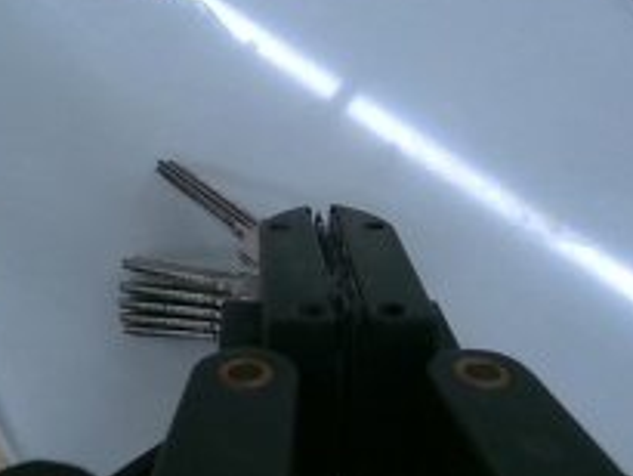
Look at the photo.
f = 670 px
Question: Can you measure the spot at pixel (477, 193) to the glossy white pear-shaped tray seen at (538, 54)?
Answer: around 3.2 centimeters

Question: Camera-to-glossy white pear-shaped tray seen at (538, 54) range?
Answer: around 14.4 centimeters

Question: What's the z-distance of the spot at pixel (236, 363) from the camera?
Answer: around 7.5 centimeters

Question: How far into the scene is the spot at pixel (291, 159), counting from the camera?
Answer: around 14.6 centimeters

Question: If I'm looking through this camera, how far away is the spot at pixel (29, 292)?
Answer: around 14.5 centimeters

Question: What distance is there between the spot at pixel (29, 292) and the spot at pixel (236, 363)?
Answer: around 8.9 centimeters

